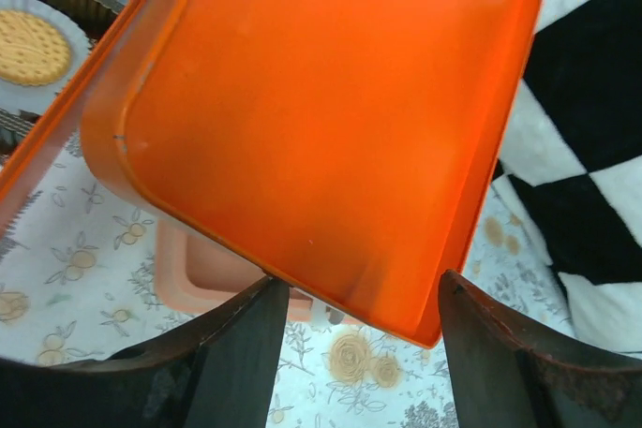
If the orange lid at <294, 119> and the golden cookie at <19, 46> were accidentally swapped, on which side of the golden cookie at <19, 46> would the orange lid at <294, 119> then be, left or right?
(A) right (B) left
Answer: B
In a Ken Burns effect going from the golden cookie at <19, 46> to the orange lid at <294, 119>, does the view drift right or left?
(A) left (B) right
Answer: B
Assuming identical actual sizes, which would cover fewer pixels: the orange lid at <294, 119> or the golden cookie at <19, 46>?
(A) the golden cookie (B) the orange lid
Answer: A
